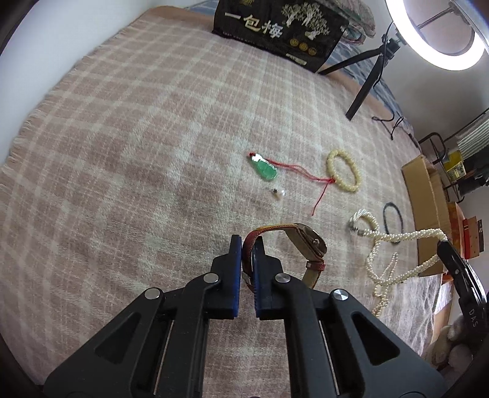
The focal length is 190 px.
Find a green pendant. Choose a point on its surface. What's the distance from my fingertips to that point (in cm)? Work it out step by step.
Where the fingertips would meet: pixel (244, 242), depth ≈ 13.1 cm
Green pendant: pixel (267, 170), depth ≈ 18.6 cm
Ahead = object depth - fingertip depth = 18.6 - 13.1 = 5.5 cm
Right of the fingertips ≈ 2.3 cm
Down from the fingertips ≈ -5.7 cm
Straight-line distance = √(ahead² + right² + down²) = √(5.5² + 2.3² + (-5.7)²) = 8.2 cm
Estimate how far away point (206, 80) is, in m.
0.204
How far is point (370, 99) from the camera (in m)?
0.394
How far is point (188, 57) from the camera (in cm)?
21.2
